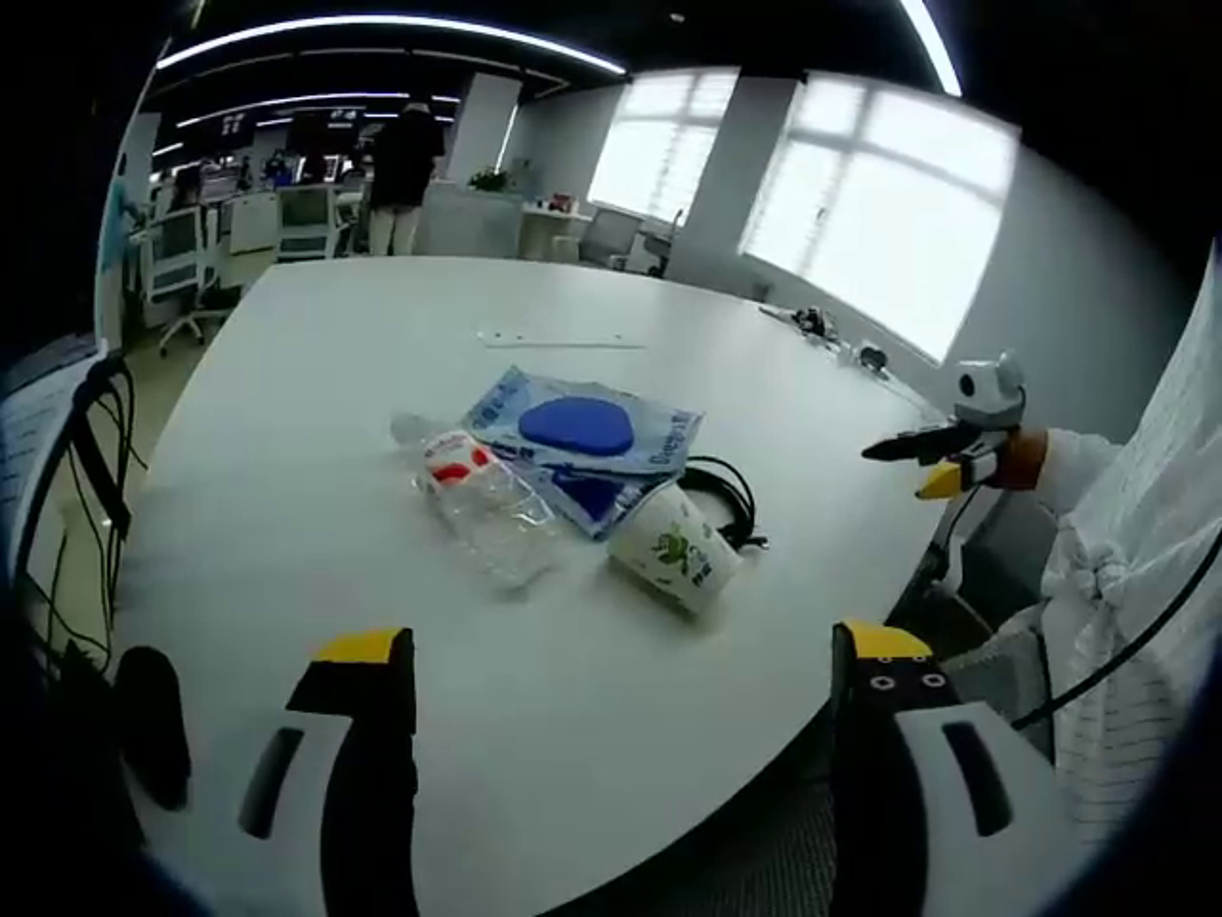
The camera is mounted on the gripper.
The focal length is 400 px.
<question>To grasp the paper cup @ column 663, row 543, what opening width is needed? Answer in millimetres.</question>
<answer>80</answer>
